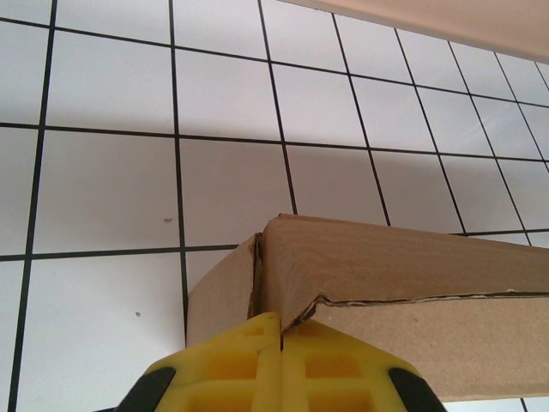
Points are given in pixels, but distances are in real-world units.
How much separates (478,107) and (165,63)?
41.2 centimetres

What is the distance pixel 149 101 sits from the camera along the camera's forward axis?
29.5 cm

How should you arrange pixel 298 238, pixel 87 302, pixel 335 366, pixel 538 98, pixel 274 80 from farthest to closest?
pixel 538 98 → pixel 274 80 → pixel 87 302 → pixel 298 238 → pixel 335 366

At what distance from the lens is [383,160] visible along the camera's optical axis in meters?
0.366

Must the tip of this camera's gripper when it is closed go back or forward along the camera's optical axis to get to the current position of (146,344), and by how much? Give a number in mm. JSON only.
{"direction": "forward", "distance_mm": 133}

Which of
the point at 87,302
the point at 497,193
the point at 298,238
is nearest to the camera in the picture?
the point at 298,238

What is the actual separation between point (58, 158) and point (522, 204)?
0.504 m

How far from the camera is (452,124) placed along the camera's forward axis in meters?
0.431

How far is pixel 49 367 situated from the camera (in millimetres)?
205

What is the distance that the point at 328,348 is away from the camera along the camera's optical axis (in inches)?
2.83

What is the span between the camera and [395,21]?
1.561ft

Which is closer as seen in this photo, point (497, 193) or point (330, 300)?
point (330, 300)

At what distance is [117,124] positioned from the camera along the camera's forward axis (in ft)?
0.910

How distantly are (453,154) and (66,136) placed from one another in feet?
1.338

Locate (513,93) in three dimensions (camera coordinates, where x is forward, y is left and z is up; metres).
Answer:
(0.512, -0.367, 0.175)

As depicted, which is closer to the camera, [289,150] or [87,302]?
[87,302]

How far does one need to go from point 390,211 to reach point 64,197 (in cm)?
28.8

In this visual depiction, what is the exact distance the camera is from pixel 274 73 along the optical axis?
35.8cm

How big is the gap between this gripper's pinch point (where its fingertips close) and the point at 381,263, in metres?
0.036

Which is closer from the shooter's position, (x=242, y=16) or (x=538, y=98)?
(x=242, y=16)

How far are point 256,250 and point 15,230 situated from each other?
0.662 feet

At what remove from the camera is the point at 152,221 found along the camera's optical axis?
25.8 centimetres

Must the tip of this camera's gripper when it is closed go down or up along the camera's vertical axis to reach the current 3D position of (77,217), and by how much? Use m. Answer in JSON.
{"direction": "up", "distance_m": 0.027}

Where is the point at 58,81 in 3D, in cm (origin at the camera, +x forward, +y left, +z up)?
(27.3, 17.4, 10.2)

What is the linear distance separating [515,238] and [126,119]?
435 millimetres

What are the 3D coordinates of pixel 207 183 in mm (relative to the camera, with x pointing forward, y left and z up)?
(286, 55, 21)

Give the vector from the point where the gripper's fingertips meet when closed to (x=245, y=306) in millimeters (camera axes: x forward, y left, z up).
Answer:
(17, 10, 2)
